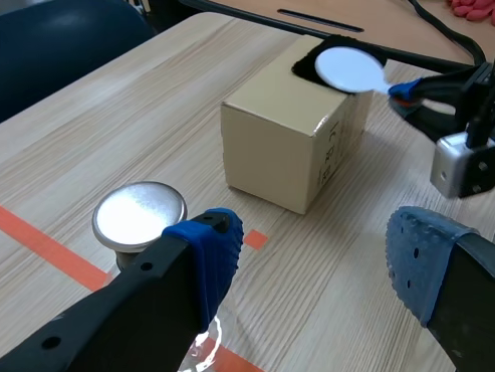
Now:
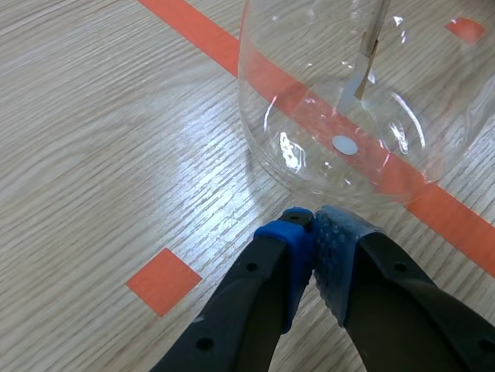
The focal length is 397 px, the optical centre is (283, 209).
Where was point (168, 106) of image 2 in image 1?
hidden
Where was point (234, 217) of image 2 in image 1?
out of view
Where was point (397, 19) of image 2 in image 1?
hidden
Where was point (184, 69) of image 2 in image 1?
hidden
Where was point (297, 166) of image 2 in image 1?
hidden
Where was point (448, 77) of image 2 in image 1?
[241, 277]
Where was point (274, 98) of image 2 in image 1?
hidden
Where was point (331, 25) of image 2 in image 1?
hidden
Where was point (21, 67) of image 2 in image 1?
out of view
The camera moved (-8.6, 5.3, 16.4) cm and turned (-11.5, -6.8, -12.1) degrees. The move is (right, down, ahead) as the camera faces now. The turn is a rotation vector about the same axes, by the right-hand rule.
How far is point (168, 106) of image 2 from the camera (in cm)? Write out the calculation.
Same point in image 1: hidden, so can't triangulate
Depth ≈ 18.7 cm
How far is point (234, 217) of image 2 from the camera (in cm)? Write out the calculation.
Same point in image 1: out of view, so can't triangulate
Depth ≈ 16.1 cm
